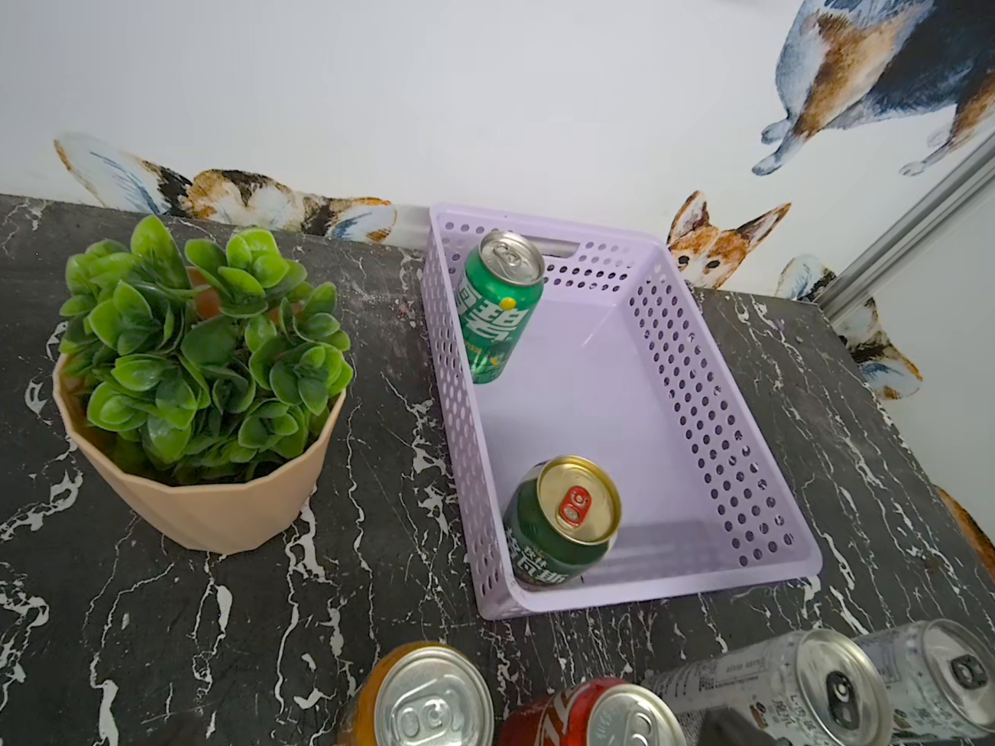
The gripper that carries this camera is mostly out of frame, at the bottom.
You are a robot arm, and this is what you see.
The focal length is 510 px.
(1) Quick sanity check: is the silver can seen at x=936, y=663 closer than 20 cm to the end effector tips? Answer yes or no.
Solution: No.
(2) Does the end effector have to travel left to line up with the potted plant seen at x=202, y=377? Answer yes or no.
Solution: Yes.
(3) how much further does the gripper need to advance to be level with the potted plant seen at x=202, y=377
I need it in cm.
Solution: Around 16.4 cm.
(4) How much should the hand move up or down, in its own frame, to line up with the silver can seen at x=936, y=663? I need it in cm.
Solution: 13.4 cm down.
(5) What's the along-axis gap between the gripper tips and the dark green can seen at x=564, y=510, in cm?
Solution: Around 18.7 cm.
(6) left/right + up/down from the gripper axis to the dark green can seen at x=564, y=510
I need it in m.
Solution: 0.061 m right, 0.076 m down.
